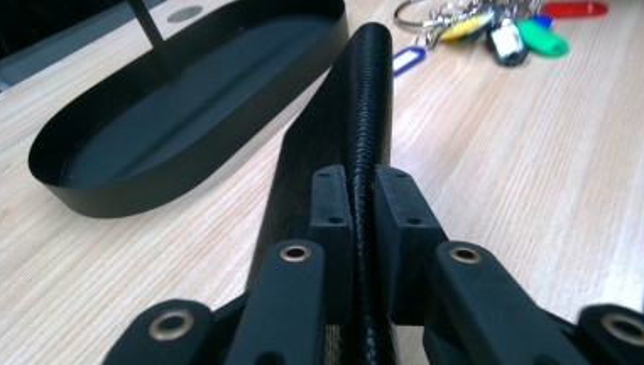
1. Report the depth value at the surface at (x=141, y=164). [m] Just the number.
0.274
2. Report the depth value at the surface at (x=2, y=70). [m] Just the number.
1.377
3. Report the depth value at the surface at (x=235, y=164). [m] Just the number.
0.252
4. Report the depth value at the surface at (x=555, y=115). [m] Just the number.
0.223
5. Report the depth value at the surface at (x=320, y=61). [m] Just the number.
0.301
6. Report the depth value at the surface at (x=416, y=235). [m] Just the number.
0.075
